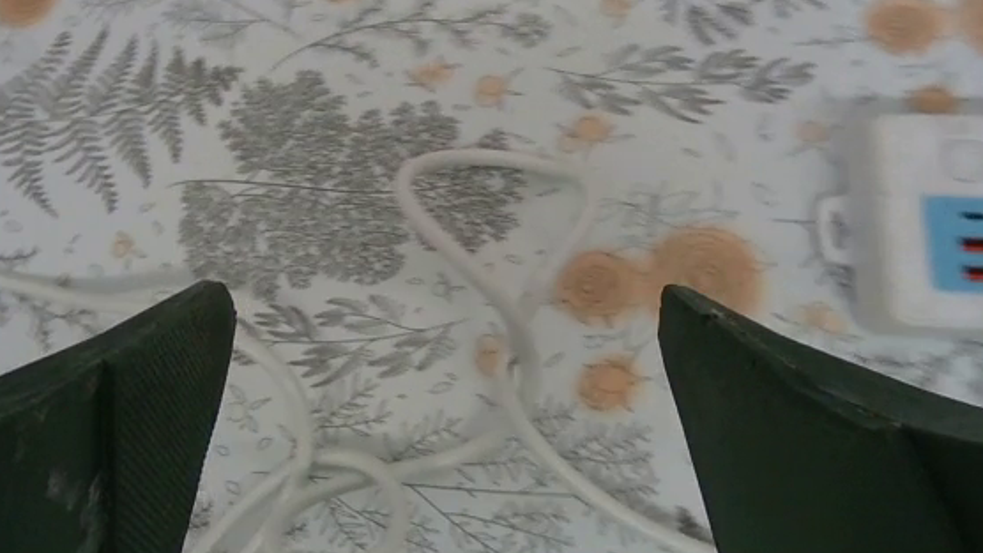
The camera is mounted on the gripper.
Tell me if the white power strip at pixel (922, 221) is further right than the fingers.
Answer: yes
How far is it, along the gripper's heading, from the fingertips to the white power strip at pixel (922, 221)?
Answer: approx. 7.2 centimetres
